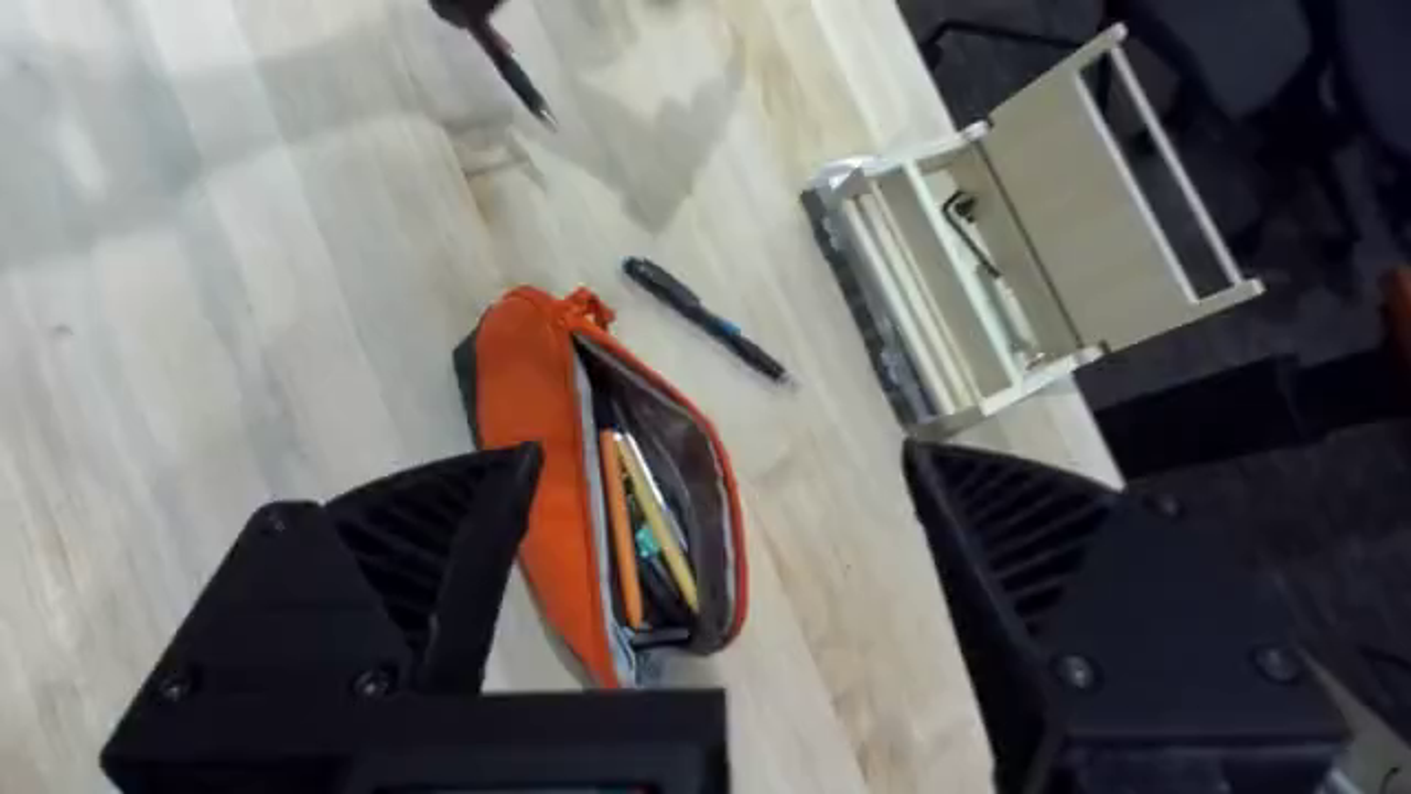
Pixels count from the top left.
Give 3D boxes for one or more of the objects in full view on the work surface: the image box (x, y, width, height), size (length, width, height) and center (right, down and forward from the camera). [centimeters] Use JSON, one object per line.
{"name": "orange pencil case", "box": [454, 287, 293, 401], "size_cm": [21.2, 9.5, 10.5], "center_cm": [-5.8, 4.4, 43.5]}

